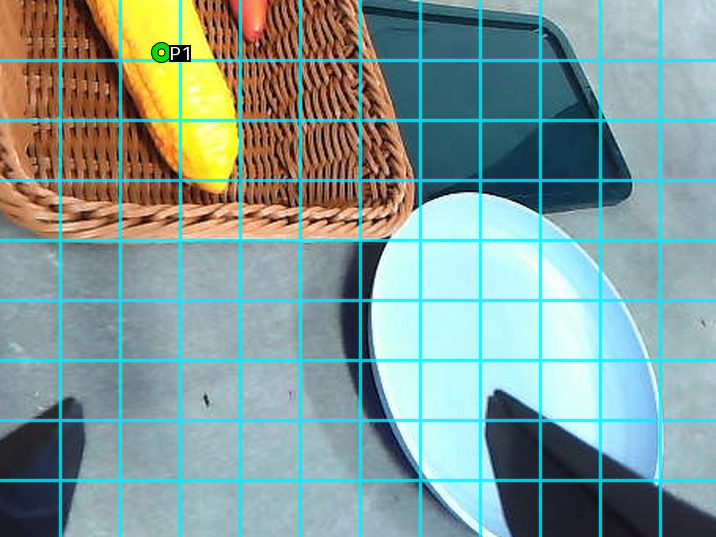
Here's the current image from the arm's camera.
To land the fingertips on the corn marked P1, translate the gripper 0.057 metres to the left, 0.039 metres up and 0.219 metres forward.
